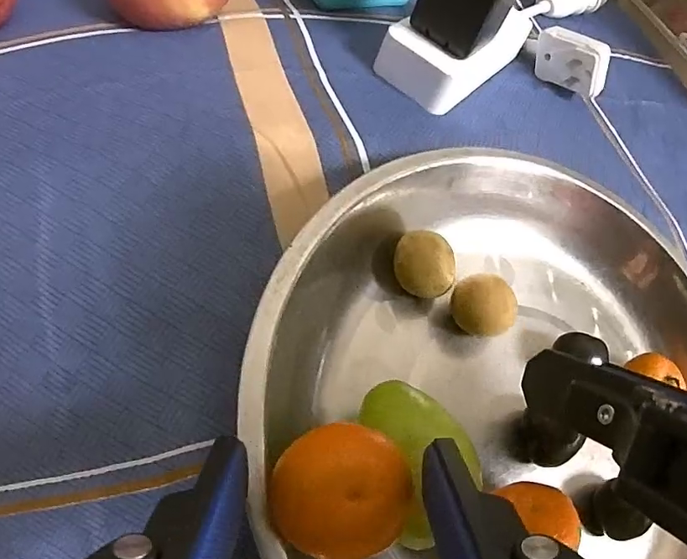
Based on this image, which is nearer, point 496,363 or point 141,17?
point 496,363

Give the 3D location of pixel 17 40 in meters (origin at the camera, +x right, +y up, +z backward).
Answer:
(-0.178, 0.136, -0.221)

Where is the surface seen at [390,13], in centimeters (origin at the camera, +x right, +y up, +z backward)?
(3.1, 17.4, -30.2)

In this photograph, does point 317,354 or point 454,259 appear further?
point 454,259

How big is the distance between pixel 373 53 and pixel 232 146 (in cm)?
11.7

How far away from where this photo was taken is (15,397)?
0.478 feet

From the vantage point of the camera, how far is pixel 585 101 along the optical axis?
31.6 centimetres

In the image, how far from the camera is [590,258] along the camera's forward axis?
23.0cm

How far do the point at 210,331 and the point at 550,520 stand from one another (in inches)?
5.15

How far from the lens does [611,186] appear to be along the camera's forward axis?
0.274 m

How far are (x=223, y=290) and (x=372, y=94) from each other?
138mm

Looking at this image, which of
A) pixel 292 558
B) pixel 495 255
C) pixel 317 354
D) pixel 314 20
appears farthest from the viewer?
pixel 314 20

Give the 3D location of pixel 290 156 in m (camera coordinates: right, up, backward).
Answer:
(-0.022, 0.052, -0.212)

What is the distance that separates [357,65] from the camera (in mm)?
266

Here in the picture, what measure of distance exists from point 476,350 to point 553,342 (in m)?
0.041

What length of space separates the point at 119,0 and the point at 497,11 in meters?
0.191

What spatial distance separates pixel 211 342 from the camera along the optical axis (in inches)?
6.78

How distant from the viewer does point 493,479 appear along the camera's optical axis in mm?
176

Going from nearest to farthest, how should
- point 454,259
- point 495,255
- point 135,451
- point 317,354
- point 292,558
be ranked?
1. point 292,558
2. point 135,451
3. point 317,354
4. point 454,259
5. point 495,255

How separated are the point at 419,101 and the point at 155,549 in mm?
247

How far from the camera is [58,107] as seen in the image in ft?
0.667

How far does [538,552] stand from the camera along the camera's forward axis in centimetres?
7.2

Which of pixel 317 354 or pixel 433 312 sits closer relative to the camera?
pixel 317 354
